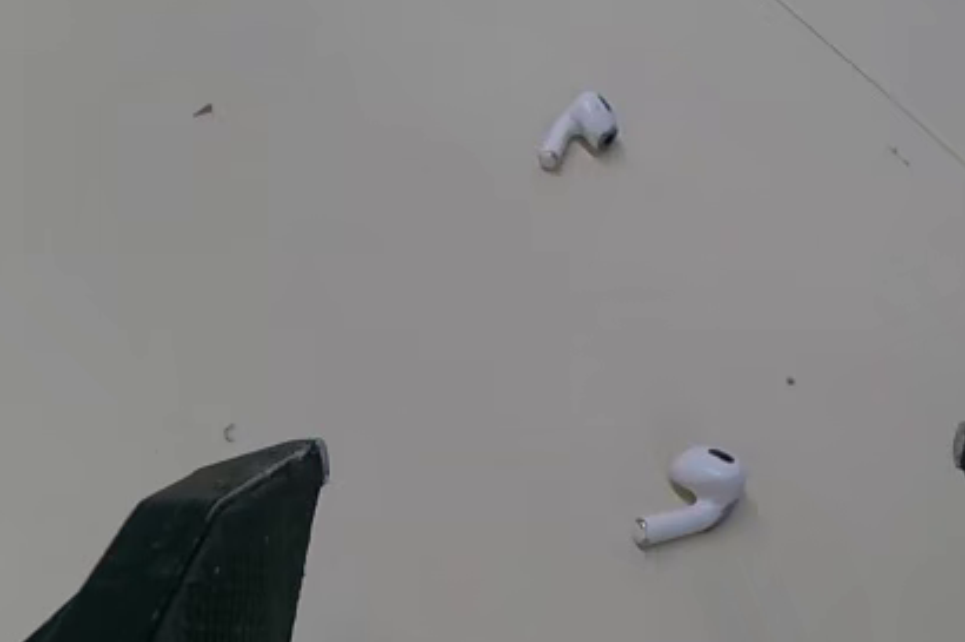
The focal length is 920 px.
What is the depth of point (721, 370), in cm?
24.4
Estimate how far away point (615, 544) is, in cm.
20.8
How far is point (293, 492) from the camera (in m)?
0.09
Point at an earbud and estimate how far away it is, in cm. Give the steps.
Pixel: (702, 471)
Edge pixels: (667, 542), (724, 452)
Apparent span = √((724 - 667)² + (542 - 452)²) = 107 px
Physical span ≈ 2.4 cm
Depth = focal length × physical span / apparent span = 920 × 2.4 / 107 = 20.6 cm
